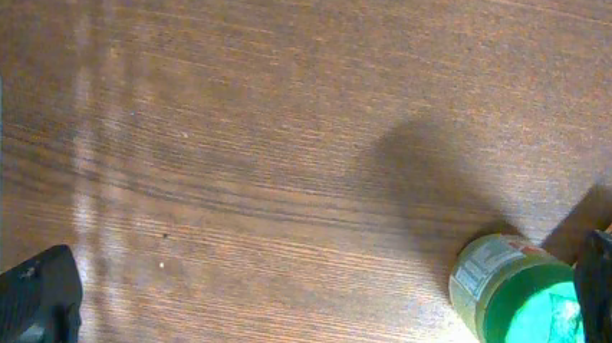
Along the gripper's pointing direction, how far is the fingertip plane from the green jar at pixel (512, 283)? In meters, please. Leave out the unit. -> 0.10
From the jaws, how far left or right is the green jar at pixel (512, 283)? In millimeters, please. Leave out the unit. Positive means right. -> 101
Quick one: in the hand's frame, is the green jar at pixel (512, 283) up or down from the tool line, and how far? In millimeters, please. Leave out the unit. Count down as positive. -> 114
